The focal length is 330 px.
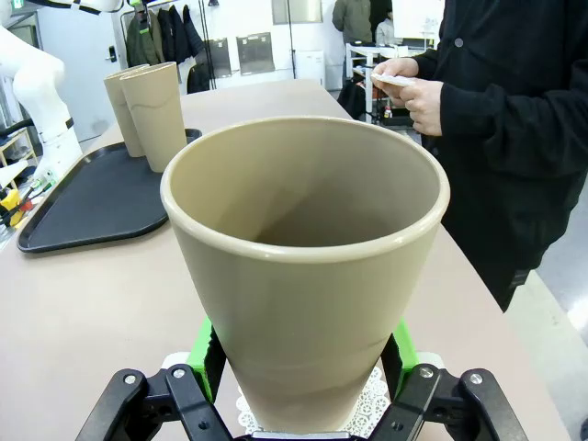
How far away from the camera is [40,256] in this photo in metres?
0.337

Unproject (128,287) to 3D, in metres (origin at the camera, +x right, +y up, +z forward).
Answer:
(-0.160, -0.054, 0.289)

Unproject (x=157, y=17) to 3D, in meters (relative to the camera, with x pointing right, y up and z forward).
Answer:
(-1.596, 2.474, 3.065)

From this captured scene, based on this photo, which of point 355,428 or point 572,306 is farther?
point 572,306

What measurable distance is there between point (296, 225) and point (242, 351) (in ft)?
0.195

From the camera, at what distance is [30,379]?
20.0 centimetres

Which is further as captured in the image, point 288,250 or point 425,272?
point 425,272

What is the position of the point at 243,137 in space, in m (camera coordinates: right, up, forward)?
(-0.018, 0.033, 0.114)

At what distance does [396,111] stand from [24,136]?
3931 millimetres

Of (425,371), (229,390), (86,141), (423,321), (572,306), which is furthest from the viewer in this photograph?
(86,141)

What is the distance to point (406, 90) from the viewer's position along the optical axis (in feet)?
1.407

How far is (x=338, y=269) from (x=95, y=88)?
4560 mm

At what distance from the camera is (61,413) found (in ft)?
0.589

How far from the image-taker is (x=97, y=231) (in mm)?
366

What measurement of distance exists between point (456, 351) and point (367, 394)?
0.075 metres

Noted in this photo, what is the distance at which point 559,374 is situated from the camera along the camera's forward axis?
0.961 meters

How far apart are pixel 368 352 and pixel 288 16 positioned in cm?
430.5

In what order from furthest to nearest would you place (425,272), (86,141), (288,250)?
(86,141), (425,272), (288,250)

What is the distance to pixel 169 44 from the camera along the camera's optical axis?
126.83 inches

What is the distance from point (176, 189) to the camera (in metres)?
0.090

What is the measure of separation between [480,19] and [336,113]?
0.340m

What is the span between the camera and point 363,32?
334.6cm

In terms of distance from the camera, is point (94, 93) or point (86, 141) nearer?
point (94, 93)
